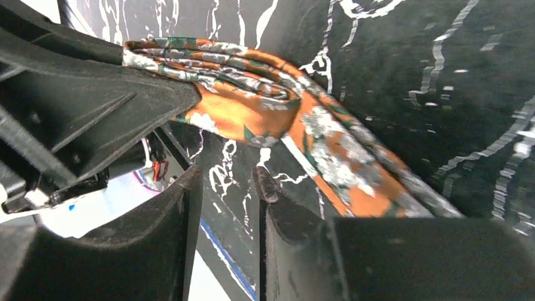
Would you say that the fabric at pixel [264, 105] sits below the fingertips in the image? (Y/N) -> N.
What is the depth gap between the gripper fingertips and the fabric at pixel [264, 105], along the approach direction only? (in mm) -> 39 millimeters.
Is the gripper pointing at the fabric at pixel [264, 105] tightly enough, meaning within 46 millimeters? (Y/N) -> Y.
